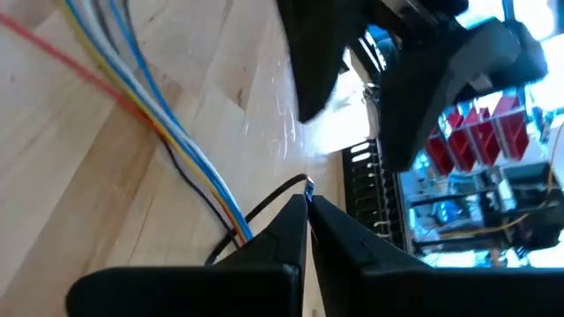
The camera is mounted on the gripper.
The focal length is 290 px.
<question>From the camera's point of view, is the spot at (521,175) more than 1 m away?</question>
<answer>Yes</answer>
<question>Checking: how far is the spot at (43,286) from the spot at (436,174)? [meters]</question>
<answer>It comes to 4.24 m.</answer>
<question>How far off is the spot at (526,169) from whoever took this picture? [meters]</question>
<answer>Its depth is about 2.75 m.</answer>
